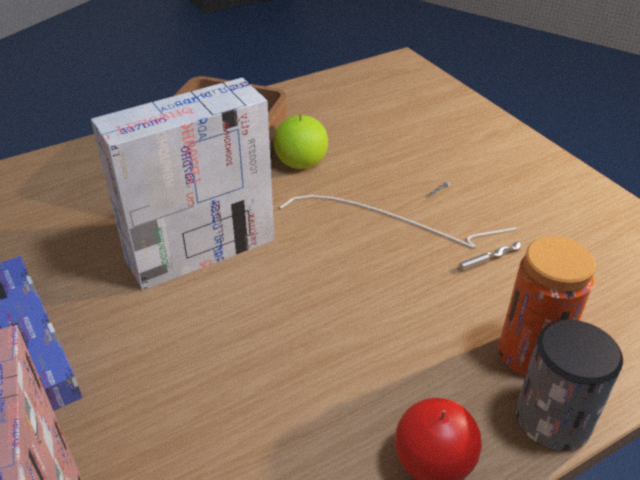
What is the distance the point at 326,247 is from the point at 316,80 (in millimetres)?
437

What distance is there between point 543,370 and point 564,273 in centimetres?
9.2

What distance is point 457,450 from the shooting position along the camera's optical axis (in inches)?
23.24

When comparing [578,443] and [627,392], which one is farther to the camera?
[627,392]

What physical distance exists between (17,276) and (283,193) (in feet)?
1.174

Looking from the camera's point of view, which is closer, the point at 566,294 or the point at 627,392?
the point at 566,294

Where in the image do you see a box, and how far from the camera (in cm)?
[188,179], 76.0 cm

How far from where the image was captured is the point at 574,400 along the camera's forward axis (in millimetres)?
605

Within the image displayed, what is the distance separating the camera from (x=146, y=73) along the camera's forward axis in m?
2.977

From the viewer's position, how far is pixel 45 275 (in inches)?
32.98

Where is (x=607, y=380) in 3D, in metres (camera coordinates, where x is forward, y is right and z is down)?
(0.591, 0.245, 0.120)

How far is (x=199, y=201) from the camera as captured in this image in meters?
0.786

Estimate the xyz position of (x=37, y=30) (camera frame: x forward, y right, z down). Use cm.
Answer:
(329.5, -134.2, -99.5)

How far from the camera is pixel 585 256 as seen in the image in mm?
654

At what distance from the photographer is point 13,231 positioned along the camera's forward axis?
89.9cm

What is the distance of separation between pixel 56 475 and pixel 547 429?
425mm

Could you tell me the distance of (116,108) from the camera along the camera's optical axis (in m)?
2.756

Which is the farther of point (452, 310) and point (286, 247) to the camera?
point (286, 247)
